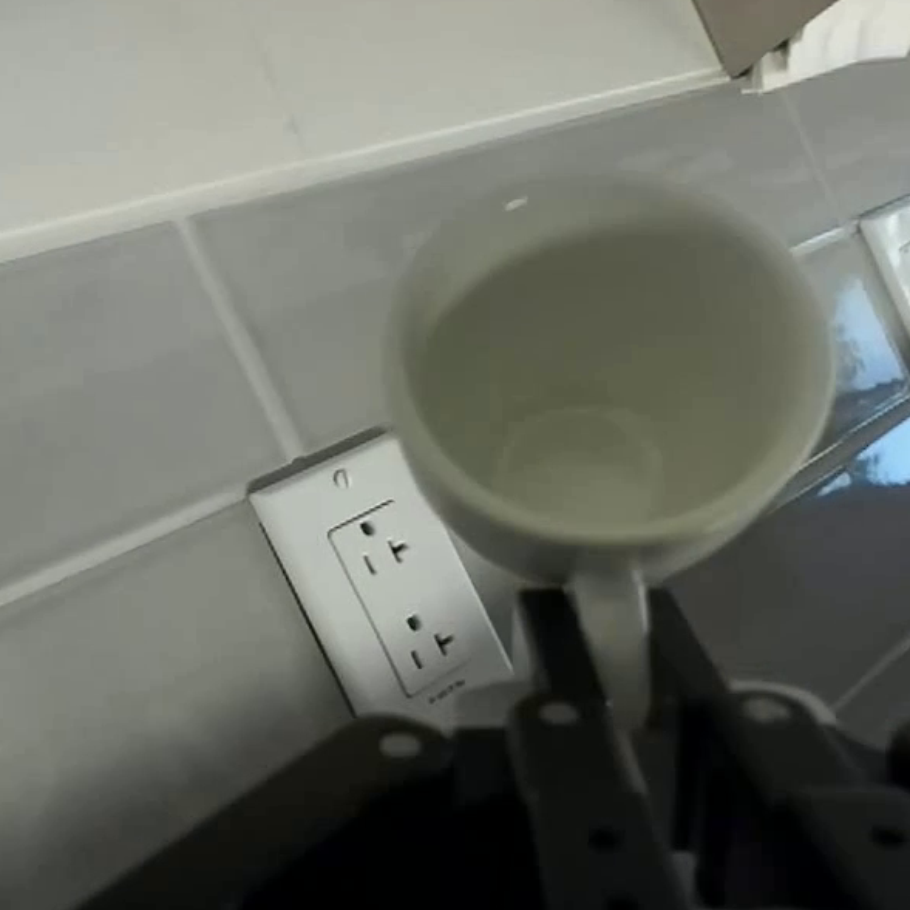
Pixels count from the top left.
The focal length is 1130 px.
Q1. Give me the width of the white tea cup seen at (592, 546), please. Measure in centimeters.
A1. 6.2 cm

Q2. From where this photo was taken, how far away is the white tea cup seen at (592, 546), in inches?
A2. 6.0 in

